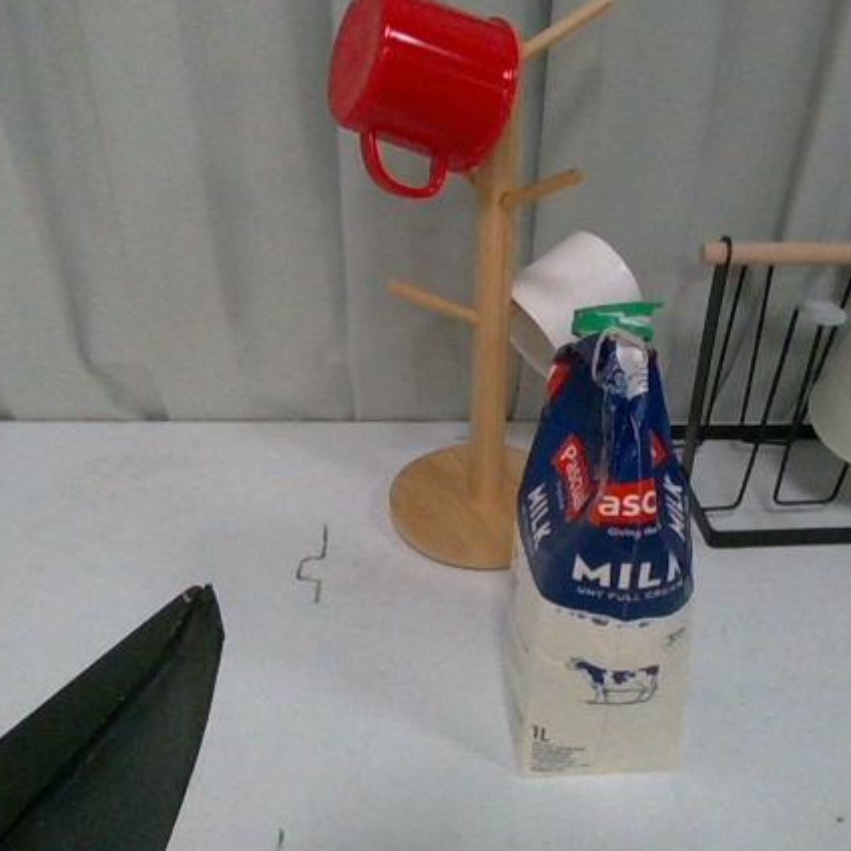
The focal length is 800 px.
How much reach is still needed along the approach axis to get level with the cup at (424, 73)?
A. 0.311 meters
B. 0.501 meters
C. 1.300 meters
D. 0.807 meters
A. 0.311 meters
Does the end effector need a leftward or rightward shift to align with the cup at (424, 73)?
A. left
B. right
A. left
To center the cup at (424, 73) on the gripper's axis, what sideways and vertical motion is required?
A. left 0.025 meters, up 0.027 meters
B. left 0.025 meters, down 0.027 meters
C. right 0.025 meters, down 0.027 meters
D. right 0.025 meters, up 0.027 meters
A. left 0.025 meters, up 0.027 meters
